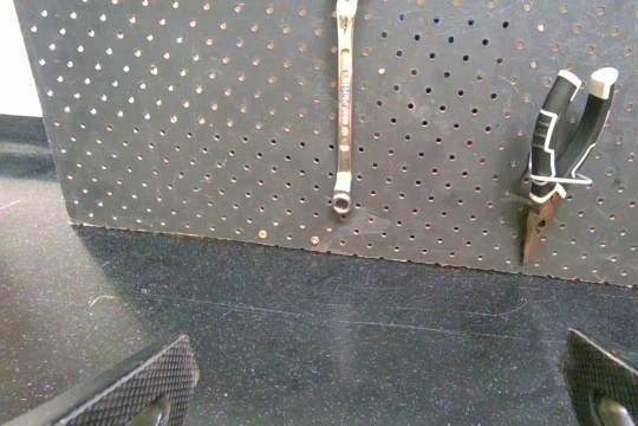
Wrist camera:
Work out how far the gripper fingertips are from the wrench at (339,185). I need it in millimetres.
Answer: 251 mm.
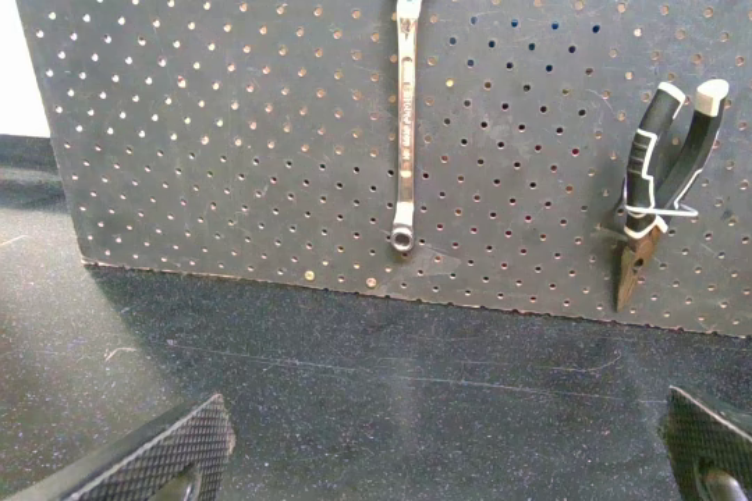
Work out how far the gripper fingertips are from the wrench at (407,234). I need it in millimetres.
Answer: 250 mm.
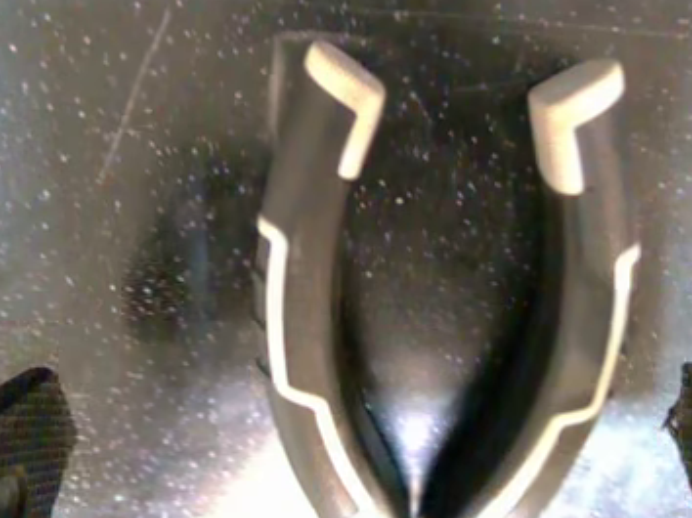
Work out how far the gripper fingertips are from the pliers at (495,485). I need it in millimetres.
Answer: 26 mm.
